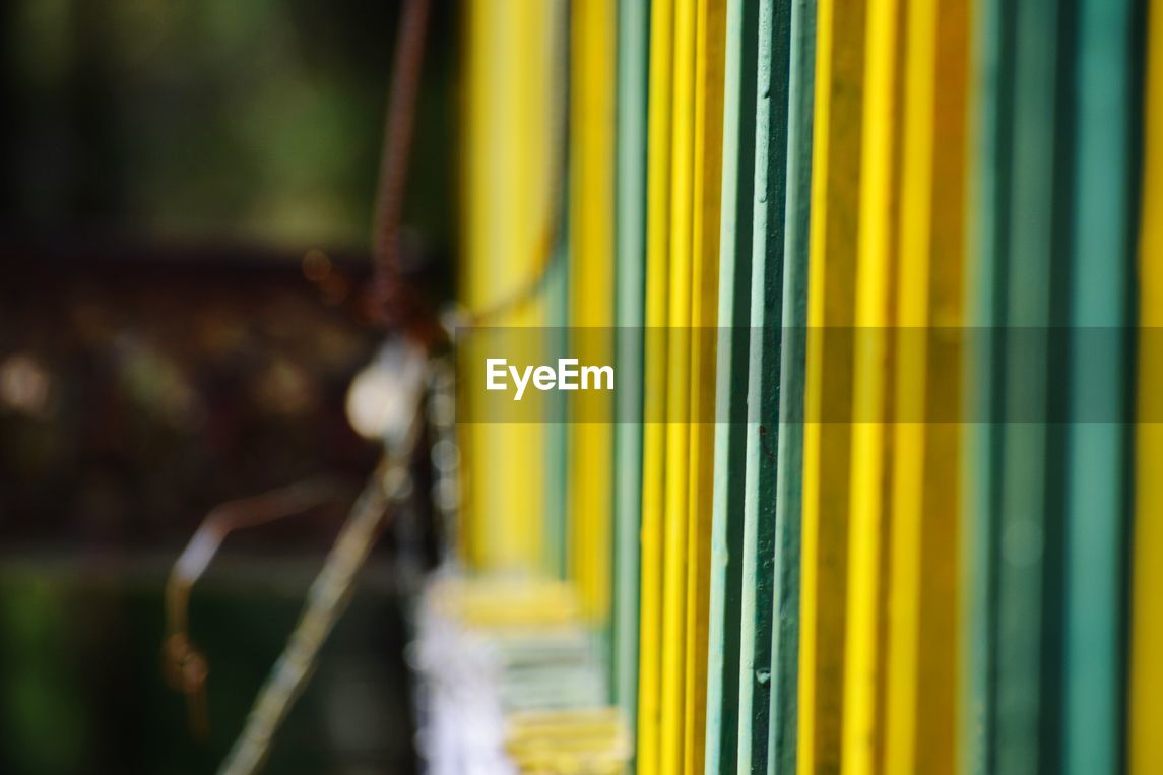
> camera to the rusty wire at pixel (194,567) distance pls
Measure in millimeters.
803 mm.
